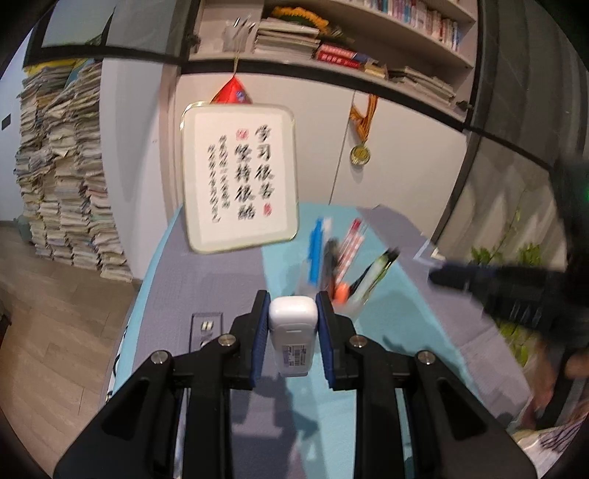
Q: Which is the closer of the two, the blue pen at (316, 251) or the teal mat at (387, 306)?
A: The blue pen.
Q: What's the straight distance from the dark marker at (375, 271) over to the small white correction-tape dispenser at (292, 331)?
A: 0.101 meters.
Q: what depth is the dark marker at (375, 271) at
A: 0.177 meters.
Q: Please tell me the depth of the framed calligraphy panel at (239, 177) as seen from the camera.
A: 0.344 meters.
